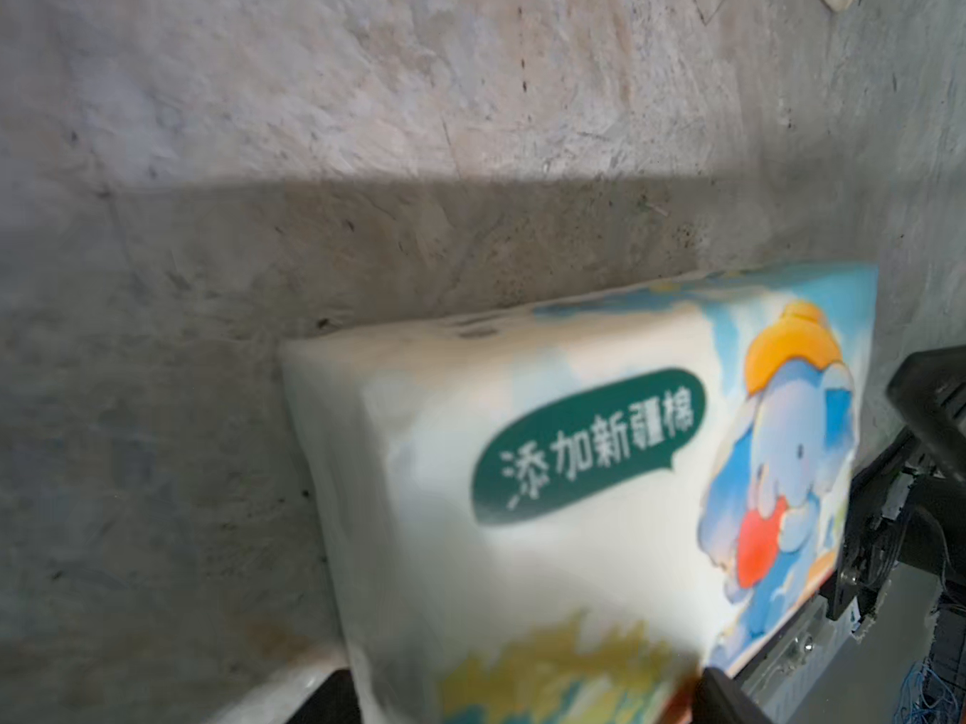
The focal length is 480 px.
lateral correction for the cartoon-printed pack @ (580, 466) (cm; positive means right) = +0.8
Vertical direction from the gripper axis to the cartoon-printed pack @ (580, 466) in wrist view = up
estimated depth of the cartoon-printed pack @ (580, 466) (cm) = 7.6
